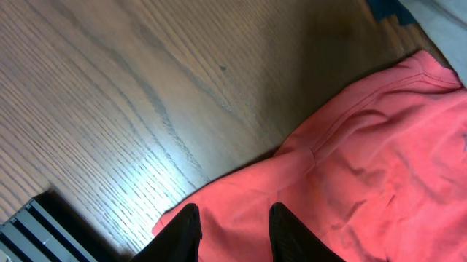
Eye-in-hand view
- Quick check: fingertips to the red cloth at (363, 172), along the approach axis, how far?
- Approx. 150 millimetres
- Give the horizontal offset in the image from the fingertips to the red cloth at (363, 172).
- Right 146 millimetres
